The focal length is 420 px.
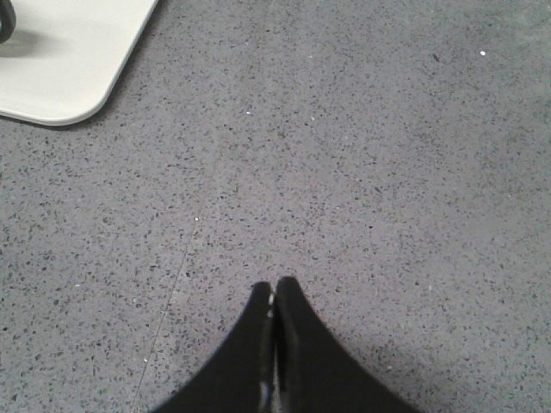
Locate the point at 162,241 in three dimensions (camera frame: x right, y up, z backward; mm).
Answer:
(-72, -29, -275)

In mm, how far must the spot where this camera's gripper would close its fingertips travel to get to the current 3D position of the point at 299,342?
36

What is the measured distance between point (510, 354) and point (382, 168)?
0.150 meters

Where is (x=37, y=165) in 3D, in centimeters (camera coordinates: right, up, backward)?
(-16.0, 2.1, -29.1)

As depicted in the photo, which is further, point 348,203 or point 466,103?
point 466,103

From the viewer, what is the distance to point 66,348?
236 millimetres

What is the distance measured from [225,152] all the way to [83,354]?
16.1cm

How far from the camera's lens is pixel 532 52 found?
43.5 centimetres

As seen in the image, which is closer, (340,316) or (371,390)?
(371,390)

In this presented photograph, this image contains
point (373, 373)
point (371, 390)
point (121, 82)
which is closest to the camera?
point (371, 390)

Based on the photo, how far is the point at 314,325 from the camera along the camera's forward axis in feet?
0.288

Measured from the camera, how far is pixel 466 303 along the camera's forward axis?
11.11 inches

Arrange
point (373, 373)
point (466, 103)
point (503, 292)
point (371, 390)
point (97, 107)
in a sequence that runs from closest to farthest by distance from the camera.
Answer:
1. point (371, 390)
2. point (373, 373)
3. point (503, 292)
4. point (97, 107)
5. point (466, 103)

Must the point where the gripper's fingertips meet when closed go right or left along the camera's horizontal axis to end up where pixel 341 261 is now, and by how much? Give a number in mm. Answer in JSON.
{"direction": "right", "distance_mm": 43}

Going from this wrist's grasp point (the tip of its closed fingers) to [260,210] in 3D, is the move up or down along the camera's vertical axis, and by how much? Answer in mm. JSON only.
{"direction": "up", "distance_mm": 22}

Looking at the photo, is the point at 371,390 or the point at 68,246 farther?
the point at 68,246

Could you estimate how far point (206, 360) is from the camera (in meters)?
0.242

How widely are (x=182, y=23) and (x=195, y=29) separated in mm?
13

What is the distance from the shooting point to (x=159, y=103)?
33.4 cm

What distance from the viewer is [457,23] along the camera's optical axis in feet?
1.455

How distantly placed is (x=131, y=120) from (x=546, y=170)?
0.336 meters

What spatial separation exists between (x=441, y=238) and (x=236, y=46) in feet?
0.778

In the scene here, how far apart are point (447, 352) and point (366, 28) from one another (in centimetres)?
30.4

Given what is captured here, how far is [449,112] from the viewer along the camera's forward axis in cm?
37.4

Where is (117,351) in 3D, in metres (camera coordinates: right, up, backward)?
(-0.087, -0.087, -0.239)

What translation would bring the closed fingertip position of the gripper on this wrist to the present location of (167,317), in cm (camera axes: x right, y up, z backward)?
(-6.5, -3.9, -13.5)

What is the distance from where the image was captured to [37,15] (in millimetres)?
364
